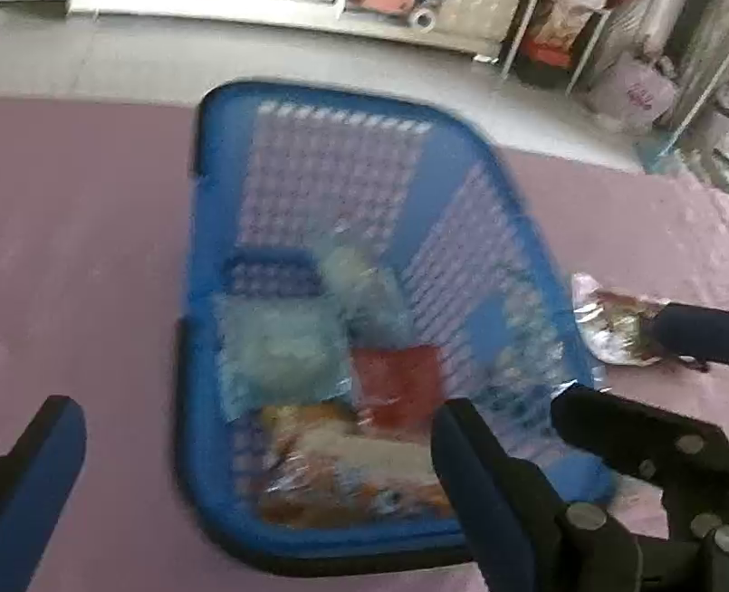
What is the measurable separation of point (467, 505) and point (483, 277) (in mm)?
226

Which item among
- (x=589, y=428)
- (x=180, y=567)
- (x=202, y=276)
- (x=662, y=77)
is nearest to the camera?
(x=589, y=428)

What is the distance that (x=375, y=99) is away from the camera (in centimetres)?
31.9

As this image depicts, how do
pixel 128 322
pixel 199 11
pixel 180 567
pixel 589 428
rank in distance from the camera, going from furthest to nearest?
pixel 199 11 > pixel 128 322 > pixel 180 567 > pixel 589 428

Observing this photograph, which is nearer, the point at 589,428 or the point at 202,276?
the point at 589,428

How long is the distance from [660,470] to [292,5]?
1576 millimetres

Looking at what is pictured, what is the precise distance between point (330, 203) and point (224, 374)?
137 millimetres

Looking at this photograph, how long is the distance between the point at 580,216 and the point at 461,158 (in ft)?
0.847

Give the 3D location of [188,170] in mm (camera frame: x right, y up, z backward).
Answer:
(-136, 98, -410)

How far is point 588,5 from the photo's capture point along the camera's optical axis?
1503 millimetres

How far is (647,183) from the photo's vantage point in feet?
2.077

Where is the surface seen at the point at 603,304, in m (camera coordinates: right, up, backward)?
(0.208, -0.010, -0.450)

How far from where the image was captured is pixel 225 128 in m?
0.290

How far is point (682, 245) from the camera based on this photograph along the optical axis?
0.571 m

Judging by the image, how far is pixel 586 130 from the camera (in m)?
1.653

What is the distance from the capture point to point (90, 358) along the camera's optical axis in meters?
0.291

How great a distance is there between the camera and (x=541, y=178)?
557 mm

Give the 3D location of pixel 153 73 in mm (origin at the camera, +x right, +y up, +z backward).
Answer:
(-503, 546, -1210)

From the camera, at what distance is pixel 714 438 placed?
109 millimetres

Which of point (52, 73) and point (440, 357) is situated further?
point (52, 73)

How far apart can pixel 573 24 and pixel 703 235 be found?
1281 mm

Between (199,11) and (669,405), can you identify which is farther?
(199,11)

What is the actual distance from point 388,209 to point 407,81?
1249 mm
